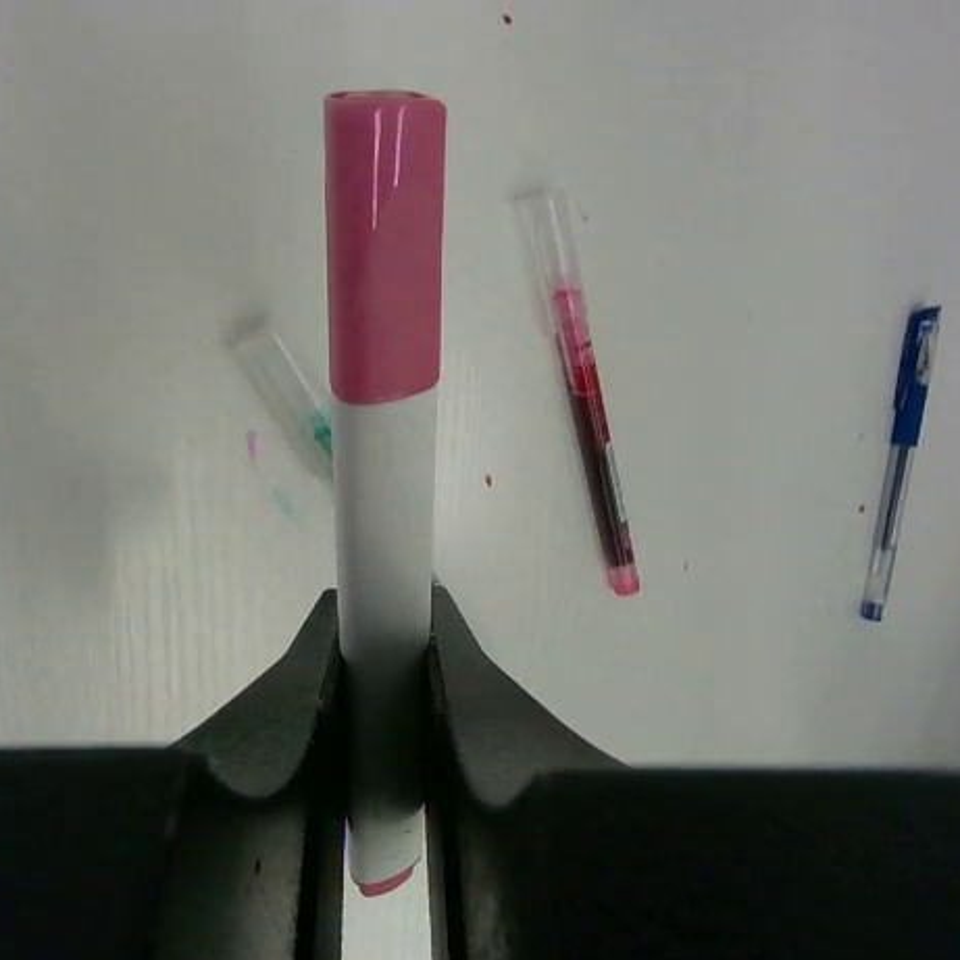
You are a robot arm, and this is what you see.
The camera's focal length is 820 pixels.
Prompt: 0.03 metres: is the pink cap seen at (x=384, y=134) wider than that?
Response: no

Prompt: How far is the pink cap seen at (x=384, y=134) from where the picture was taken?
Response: Approximately 0.077 metres.

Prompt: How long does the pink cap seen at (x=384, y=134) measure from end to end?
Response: Approximately 0.031 metres.

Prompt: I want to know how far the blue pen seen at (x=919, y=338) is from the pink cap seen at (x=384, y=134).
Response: Close to 0.384 metres.

